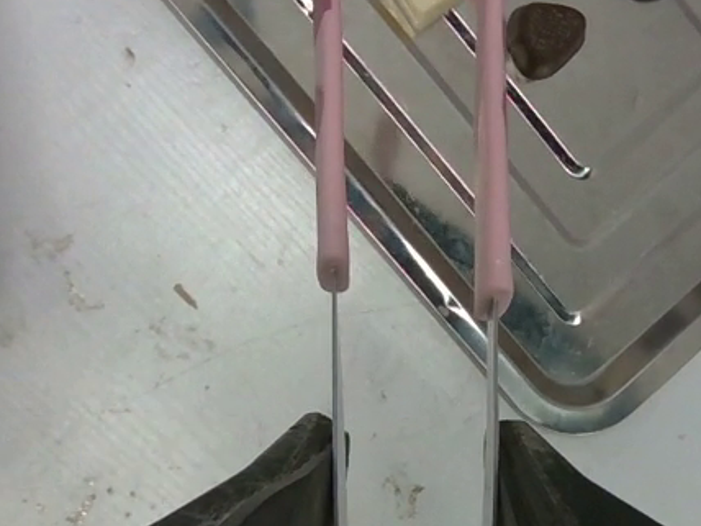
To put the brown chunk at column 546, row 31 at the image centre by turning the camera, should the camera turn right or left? right
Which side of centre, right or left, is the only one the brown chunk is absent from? left
